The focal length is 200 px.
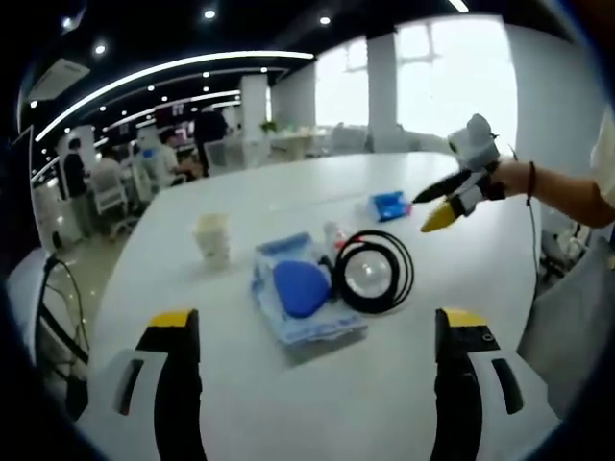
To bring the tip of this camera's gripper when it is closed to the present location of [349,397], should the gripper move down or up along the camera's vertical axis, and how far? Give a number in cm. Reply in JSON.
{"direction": "down", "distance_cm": 11.8}

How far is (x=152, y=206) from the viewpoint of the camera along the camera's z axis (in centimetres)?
61.2

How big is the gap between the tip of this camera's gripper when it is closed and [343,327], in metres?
0.11

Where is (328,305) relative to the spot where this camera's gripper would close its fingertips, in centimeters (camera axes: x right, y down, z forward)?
(1.9, 5.4, 12.6)

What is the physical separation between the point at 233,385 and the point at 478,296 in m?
0.36

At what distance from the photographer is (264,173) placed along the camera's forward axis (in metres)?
0.90

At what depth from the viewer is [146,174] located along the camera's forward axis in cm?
178.3

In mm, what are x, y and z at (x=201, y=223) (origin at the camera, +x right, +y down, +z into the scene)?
(-195, -4, 311)

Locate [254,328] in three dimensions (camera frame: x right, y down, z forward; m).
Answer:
(-0.076, 0.128, 0.221)

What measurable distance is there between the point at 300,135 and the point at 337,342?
323.7cm

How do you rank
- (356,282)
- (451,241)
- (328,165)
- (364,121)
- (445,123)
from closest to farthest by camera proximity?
(356,282) < (451,241) < (328,165) < (445,123) < (364,121)

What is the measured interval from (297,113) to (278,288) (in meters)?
5.48

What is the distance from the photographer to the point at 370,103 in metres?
2.77

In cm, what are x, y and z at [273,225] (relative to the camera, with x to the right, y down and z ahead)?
(-9.5, 0.0, 45.8)

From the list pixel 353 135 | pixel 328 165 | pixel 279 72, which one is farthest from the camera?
pixel 279 72

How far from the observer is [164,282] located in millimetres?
279

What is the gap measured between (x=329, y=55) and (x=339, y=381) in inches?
189.99

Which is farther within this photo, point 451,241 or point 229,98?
point 229,98

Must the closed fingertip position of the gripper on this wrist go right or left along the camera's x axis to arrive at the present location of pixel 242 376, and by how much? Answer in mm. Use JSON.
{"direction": "left", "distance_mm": 75}

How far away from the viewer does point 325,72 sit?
137.81 inches

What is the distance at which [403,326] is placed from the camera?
217 mm

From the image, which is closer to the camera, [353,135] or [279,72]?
[353,135]

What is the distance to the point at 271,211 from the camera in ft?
1.70

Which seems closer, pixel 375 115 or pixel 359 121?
pixel 375 115

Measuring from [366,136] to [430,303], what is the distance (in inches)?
105.08

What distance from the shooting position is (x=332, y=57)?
3153 mm

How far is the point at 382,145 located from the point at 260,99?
473.8 cm
